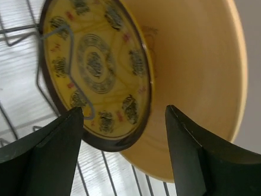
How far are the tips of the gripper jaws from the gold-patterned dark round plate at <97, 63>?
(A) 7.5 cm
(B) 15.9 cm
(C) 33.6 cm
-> A
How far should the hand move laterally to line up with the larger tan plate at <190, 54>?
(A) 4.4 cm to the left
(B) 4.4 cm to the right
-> B
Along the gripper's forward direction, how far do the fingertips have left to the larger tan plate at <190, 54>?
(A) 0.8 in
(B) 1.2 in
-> B
